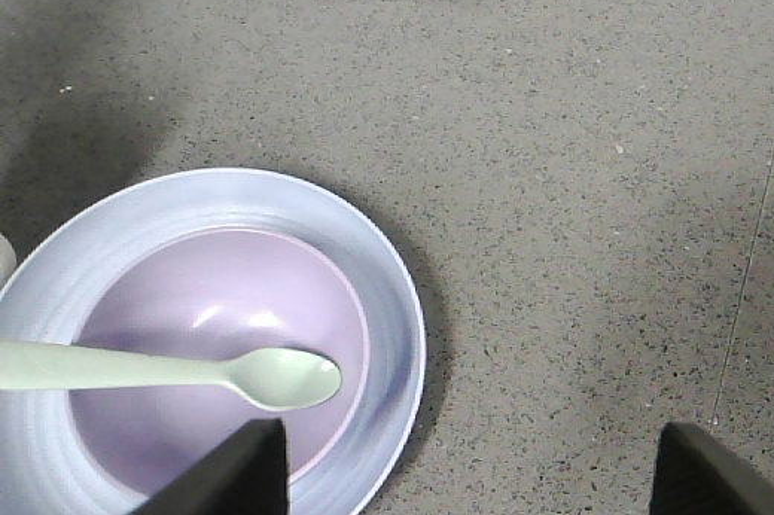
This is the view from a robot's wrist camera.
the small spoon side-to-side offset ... left 0.092 m
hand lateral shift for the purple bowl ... left 0.132 m
